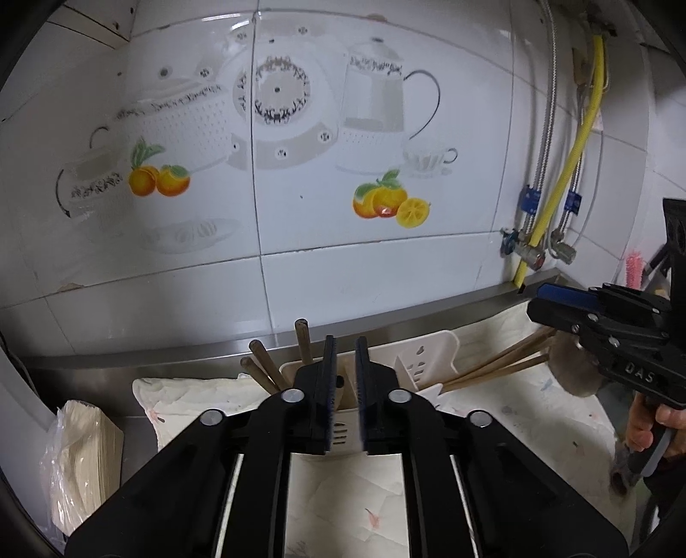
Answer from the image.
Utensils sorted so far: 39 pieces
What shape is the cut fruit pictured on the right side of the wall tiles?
Round
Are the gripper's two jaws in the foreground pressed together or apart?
They are apart, with a gap between them.
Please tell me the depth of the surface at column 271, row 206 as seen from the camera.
24.2 centimetres or so.
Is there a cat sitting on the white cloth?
No, there is no cat on the cloth.
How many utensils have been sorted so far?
So far, 39 pieces have been sorted.
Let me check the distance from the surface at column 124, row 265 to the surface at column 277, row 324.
19.9 centimetres
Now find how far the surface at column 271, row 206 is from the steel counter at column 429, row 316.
They're about 26.4 centimetres apart.
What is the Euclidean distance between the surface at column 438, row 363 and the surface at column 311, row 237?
My estimate is 21.6 centimetres.
